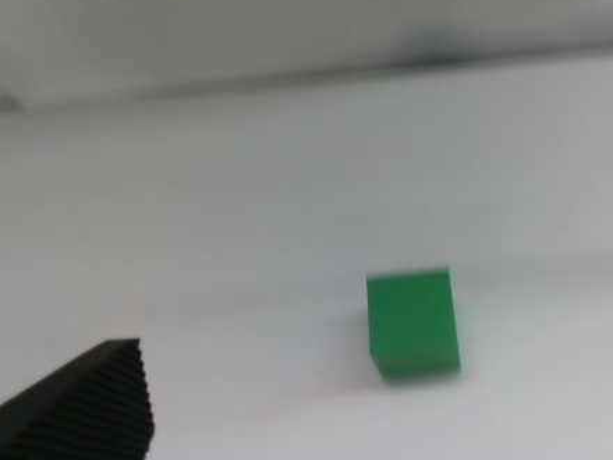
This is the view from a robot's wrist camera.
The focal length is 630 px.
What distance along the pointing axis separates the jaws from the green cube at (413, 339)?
About 215 mm along the axis.
